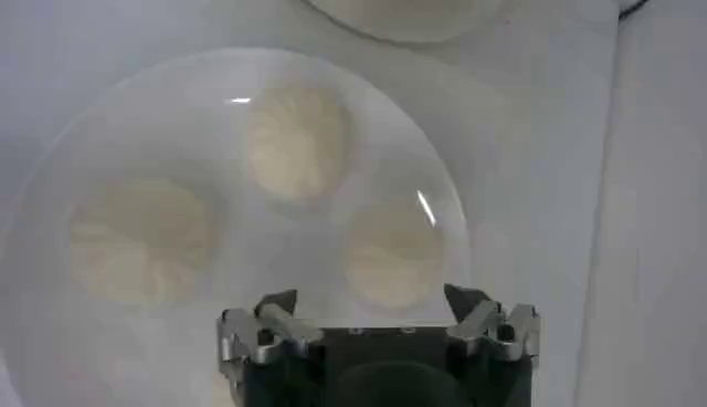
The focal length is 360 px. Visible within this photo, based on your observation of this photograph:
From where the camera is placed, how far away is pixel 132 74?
247mm

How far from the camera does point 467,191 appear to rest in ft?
1.074

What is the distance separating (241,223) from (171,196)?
5.0 cm

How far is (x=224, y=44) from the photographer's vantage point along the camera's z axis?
269 millimetres

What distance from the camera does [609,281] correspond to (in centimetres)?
37.0

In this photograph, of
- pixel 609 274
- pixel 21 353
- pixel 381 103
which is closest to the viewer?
pixel 21 353

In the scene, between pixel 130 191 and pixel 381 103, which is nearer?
pixel 130 191

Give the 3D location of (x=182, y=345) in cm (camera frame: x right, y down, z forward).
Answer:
(-11.7, 9.2, 24.1)

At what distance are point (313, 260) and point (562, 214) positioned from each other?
0.264 metres

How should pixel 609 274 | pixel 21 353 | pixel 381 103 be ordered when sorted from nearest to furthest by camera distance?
1. pixel 21 353
2. pixel 381 103
3. pixel 609 274

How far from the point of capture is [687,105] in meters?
0.356

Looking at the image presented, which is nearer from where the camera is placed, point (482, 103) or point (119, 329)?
point (119, 329)

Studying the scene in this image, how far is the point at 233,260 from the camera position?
25.6 cm

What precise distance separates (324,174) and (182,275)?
12.4 cm

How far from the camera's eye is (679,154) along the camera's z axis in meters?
0.351

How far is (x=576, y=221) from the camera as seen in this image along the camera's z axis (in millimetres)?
372

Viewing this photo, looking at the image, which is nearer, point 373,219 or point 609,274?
point 373,219

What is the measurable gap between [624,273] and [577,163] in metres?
0.122

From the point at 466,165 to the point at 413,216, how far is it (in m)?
0.075

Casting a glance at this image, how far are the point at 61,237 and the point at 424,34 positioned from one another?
317 mm

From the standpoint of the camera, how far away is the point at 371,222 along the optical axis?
0.957 feet

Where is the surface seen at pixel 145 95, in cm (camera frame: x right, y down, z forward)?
(-14.2, -7.6, 24.0)

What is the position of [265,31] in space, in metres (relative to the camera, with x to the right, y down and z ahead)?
(-0.071, -0.138, 0.280)
